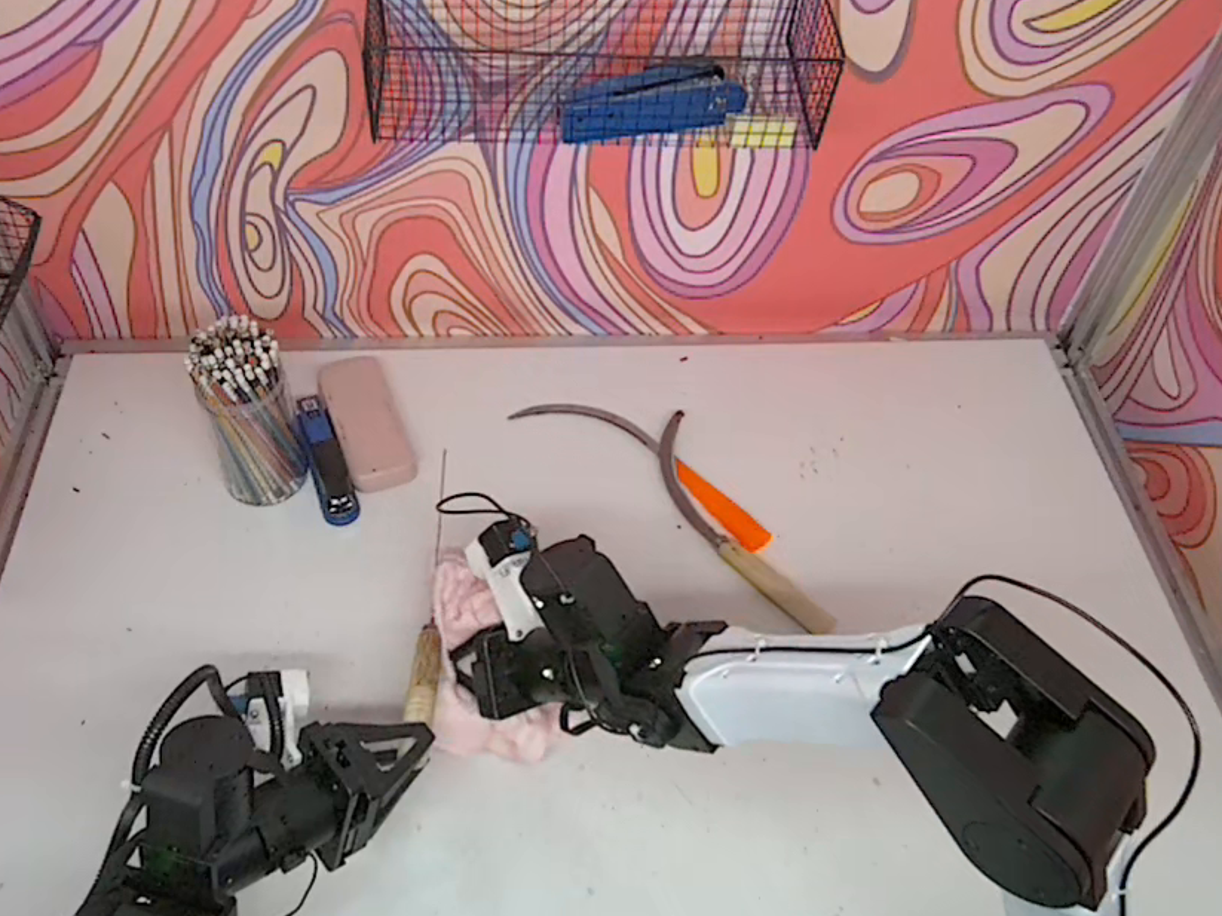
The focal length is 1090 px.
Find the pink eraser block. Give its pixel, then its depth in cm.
(371, 419), 112.4 cm
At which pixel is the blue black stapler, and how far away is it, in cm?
(324, 453), 107.9 cm
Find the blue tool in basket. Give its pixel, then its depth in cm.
(701, 97), 87.4 cm
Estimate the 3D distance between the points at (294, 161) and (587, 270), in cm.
33.2
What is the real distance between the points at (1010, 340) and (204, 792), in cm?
102.8
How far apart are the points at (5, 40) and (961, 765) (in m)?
0.971
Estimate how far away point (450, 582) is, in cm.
93.6
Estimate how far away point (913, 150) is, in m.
1.091
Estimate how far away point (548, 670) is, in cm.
80.5
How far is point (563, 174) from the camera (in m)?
1.117
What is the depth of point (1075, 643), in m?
0.546
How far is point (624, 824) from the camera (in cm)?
89.0
